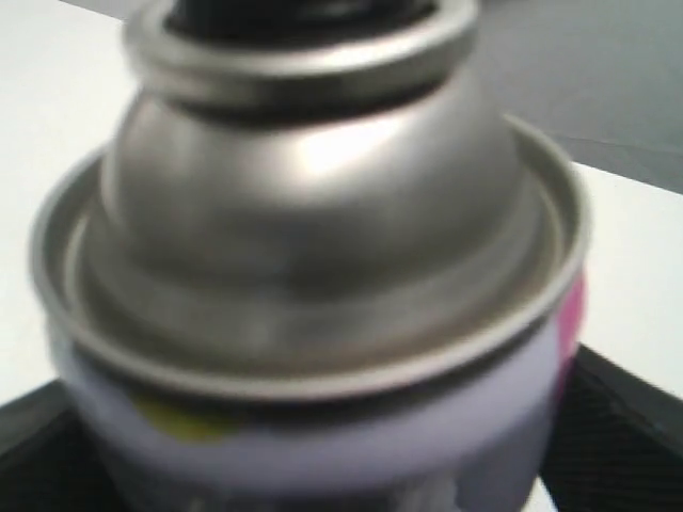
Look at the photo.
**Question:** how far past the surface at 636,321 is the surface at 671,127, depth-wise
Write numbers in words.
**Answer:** Thirty-one centimetres.

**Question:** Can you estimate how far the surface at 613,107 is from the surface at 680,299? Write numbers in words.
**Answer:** Thirty-eight centimetres.

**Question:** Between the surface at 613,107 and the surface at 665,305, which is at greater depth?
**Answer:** The surface at 613,107.

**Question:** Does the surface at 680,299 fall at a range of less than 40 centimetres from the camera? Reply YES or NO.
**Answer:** YES.

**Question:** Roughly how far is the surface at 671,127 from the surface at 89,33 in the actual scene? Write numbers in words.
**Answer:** Fifty-six centimetres.

